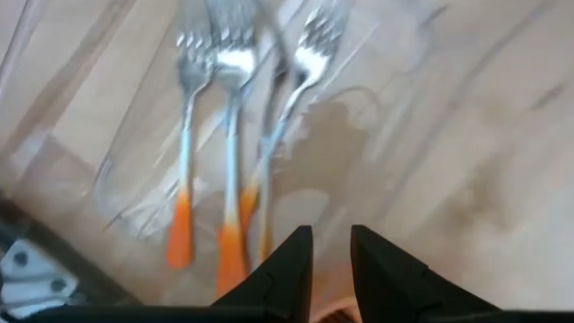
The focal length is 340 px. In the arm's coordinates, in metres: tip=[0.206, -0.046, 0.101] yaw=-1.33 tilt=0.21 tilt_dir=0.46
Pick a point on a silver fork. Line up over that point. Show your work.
Silver fork: pixel (318, 47)
Where the gripper would land: (323, 184)
Offset right in the picture ≈ -0.004 m
Offset up in the picture ≈ 0.086 m
Picture right, in the arm's axes = (cos(yaw), sin(yaw)) = (cos(-1.33), sin(-1.33)) = (0.238, -0.971)
Picture up, in the arm's axes = (-sin(yaw), cos(yaw)) = (0.971, 0.238)
Move = offset right × picture right + offset up × picture up = -0.004 × (0.238, -0.971) + 0.086 × (0.971, 0.238) = (0.083, 0.024) m
Target = tip + move = (0.206, -0.046) + (0.083, 0.024) = (0.289, -0.022) m
Length of the move = √(0.083² + 0.024²) = 0.086 m
Lined up before moving (within 0.02 m)? 0.086 ≥ 0.02, so no
